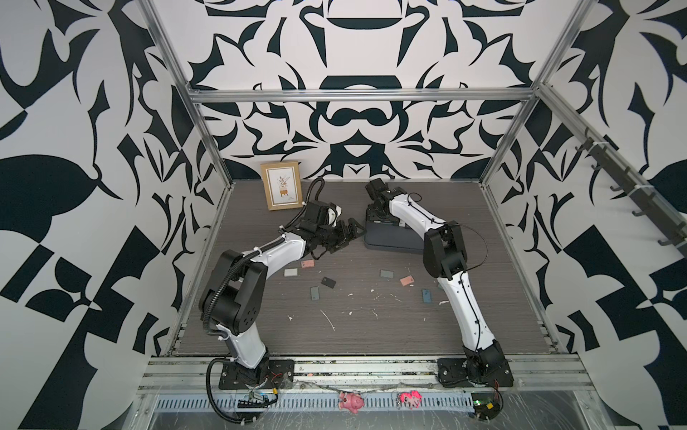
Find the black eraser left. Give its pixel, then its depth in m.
(328, 282), 0.930 m
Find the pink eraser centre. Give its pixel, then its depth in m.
(404, 281), 0.927 m
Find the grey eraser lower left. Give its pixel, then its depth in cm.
(314, 291), 90.1 cm
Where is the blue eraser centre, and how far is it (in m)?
(426, 293), 0.895 m
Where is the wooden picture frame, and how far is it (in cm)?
(283, 186), 108.1 cm
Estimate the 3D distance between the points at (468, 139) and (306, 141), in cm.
66.5
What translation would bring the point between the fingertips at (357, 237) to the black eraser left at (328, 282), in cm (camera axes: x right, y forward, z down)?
-9.7, 3.3, 15.8
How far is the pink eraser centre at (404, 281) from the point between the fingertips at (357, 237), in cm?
22.6
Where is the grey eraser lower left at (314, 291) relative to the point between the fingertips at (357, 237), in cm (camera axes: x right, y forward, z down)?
-14.1, 0.4, 17.9
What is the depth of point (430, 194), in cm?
124.9
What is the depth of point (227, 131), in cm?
107.2
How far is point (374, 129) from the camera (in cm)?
107.8
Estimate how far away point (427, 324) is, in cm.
84.3
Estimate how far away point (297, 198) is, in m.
1.108
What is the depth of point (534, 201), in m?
0.956
